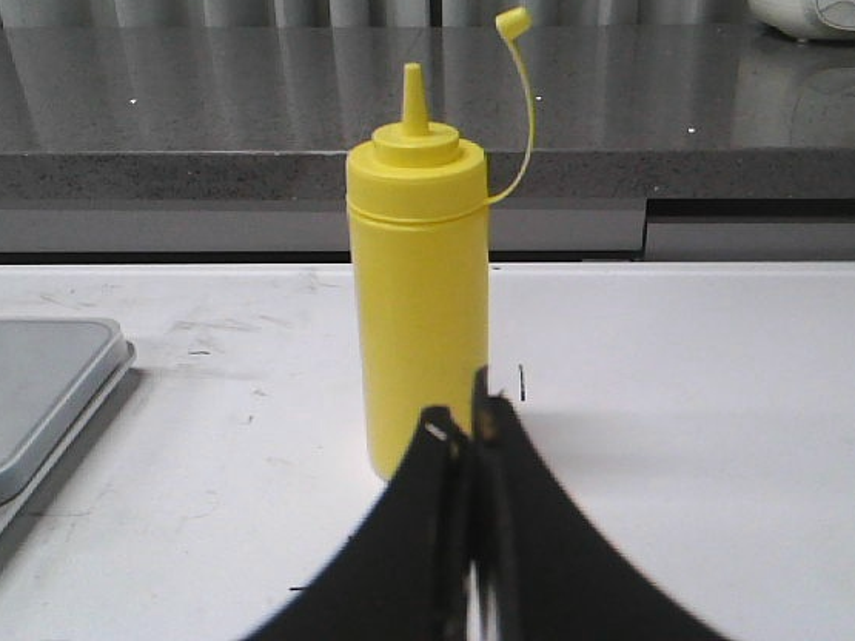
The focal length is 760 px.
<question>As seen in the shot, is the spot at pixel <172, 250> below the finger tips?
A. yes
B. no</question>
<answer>B. no</answer>
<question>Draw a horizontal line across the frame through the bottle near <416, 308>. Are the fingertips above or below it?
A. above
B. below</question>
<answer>B. below</answer>
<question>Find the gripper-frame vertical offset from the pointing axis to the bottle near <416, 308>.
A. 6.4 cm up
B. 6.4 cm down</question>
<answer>B. 6.4 cm down</answer>
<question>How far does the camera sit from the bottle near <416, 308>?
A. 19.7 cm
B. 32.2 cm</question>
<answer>B. 32.2 cm</answer>
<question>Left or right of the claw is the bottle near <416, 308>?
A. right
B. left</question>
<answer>B. left</answer>
